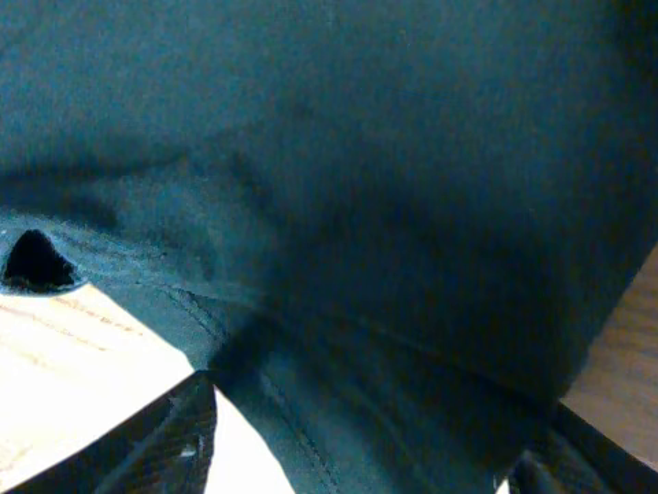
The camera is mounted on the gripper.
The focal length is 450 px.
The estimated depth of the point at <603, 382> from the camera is 88 mm.
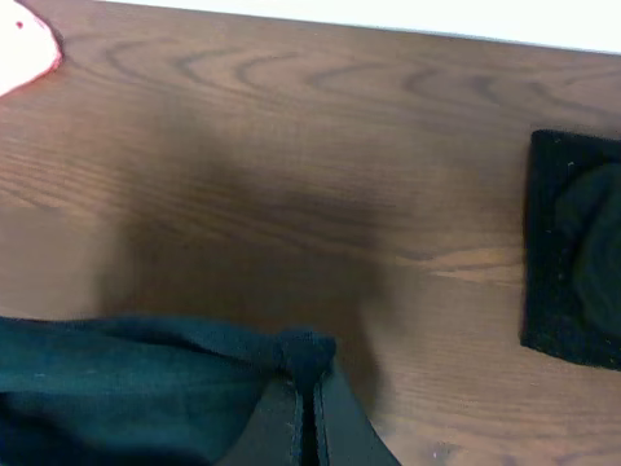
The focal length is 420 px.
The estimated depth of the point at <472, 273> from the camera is 498 mm.
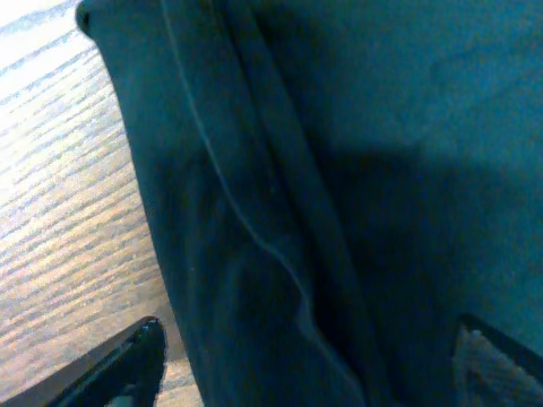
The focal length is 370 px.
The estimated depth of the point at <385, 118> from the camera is 117 mm.
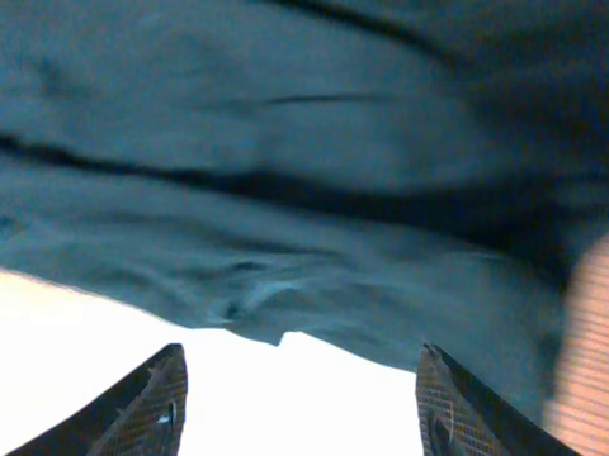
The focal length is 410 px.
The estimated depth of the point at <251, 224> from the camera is 202 mm.
